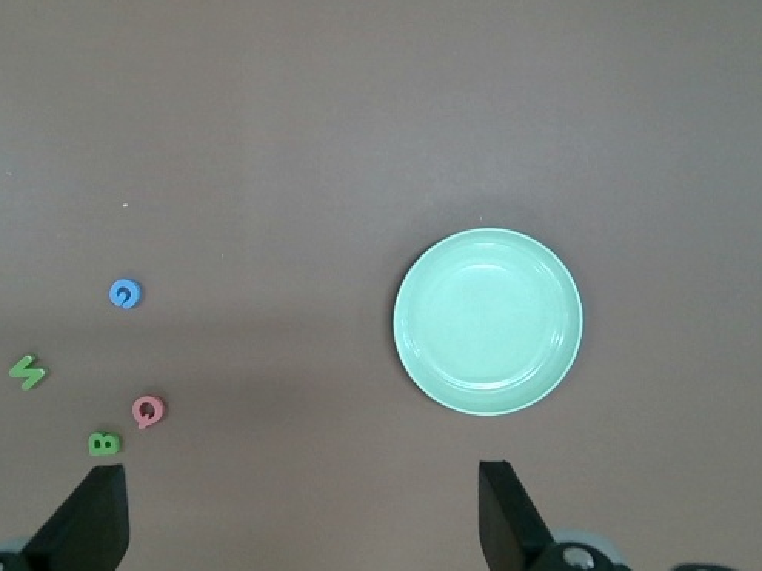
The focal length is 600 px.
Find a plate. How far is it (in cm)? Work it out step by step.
Location: (487, 311)
Edge pixels: (394, 321), (582, 321)
Span in the image = 582 - 394 = 188 px
Real span ≈ 19.6 cm
Distance from the camera = focal length × real span / span in the image = 600 × 19.6 / 188 = 62.6 cm
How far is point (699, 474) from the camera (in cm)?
64.8
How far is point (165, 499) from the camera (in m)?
0.663
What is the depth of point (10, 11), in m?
0.645
